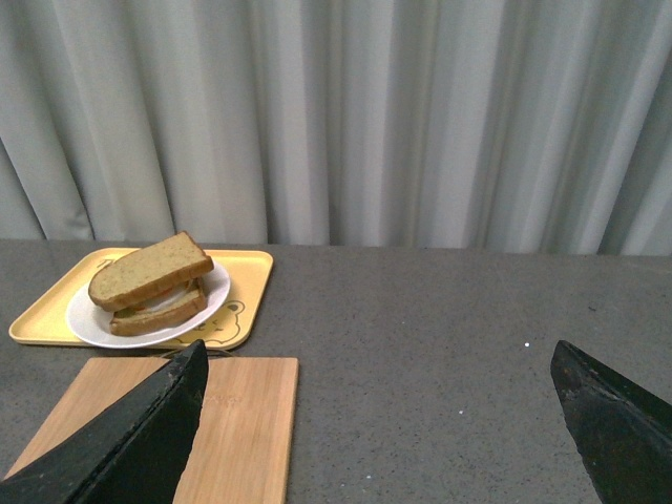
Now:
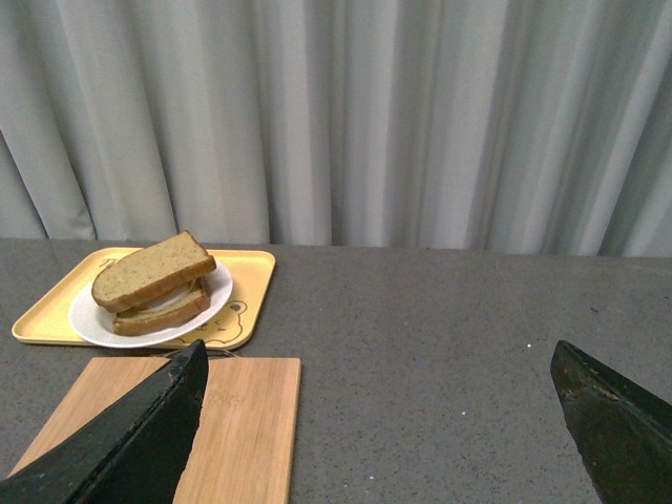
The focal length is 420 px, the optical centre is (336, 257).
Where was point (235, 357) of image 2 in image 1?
[233, 357]
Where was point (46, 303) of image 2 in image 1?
[44, 304]
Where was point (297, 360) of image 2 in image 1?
[295, 360]
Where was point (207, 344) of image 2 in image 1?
[206, 344]
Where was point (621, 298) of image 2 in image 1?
[618, 297]
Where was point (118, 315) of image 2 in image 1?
[115, 315]
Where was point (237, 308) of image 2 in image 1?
[235, 308]
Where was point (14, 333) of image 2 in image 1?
[11, 334]
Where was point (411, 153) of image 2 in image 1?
[408, 153]
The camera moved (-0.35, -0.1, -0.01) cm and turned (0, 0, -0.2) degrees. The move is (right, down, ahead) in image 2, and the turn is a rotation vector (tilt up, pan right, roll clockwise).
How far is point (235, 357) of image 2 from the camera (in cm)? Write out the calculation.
In image 1: (233, 357)
Lens distortion: small
Corrected for the turn = (233, 357) rotated by (0, 0, 0.2) degrees = (233, 357)
Parallax in x = 233 - 235 = -2 px, too small to triangulate
Depth by eye ≈ 48.5 cm
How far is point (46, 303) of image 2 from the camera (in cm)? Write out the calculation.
In image 1: (44, 304)
Lens distortion: small
Corrected for the turn = (44, 304) rotated by (0, 0, 0.2) degrees = (44, 303)
Parallax in x = 44 - 46 = -2 px, too small to triangulate
Depth by eye ≈ 57.9 cm
